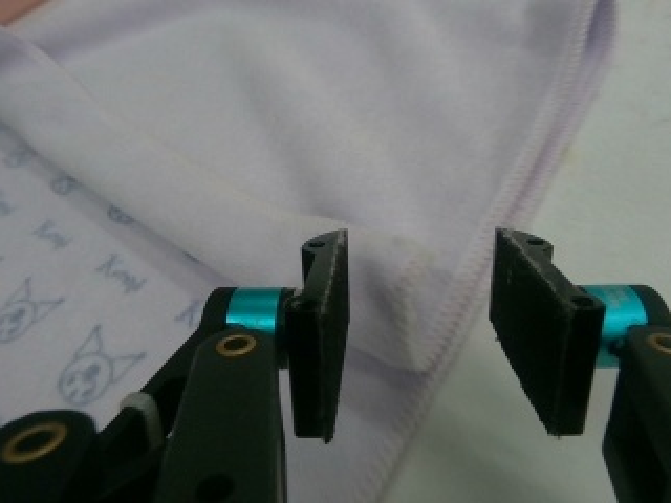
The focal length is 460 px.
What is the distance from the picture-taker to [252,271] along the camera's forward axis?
0.516 ft

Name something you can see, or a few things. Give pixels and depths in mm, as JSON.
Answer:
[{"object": "stitched hem", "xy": [477, 273], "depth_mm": 125}]

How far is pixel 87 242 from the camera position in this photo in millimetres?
209

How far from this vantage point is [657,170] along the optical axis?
144 mm

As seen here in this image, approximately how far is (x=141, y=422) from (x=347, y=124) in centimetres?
16.1

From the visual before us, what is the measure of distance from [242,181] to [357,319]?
0.10m

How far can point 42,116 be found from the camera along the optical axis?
25.3 centimetres

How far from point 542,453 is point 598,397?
0.084ft

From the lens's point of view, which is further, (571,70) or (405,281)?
(571,70)

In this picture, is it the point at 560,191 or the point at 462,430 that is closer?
the point at 462,430

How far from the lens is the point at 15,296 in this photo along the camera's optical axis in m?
0.20

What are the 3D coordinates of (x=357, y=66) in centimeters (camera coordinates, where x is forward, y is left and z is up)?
(22.4, -1.1, 9.1)

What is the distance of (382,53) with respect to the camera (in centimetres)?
22.1

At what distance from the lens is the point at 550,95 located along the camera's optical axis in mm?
179

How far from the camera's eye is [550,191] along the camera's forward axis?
0.498 feet

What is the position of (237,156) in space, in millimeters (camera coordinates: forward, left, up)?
(212, 44, 44)

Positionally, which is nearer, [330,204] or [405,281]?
[405,281]

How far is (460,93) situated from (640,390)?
16.0 centimetres
